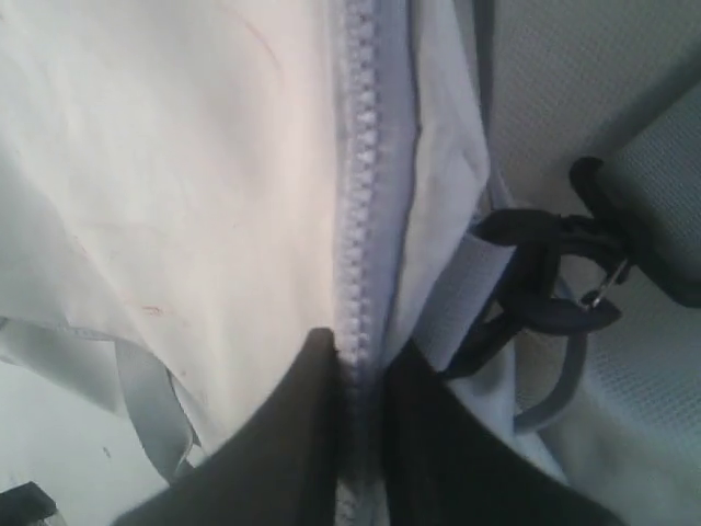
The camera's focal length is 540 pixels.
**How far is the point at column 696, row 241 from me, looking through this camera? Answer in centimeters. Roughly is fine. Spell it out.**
fifteen centimetres

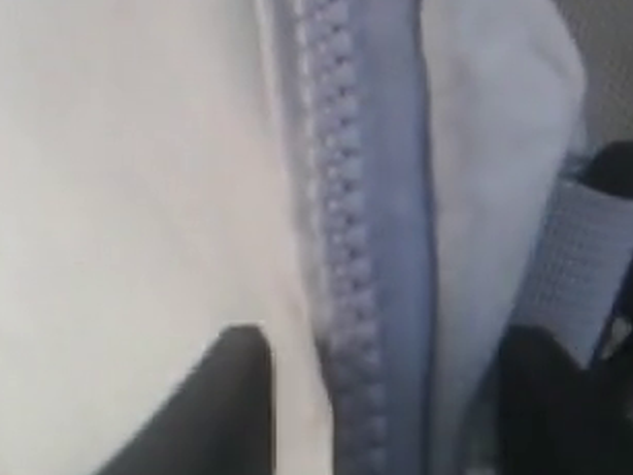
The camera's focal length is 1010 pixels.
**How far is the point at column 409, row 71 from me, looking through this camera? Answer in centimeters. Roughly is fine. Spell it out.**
eleven centimetres

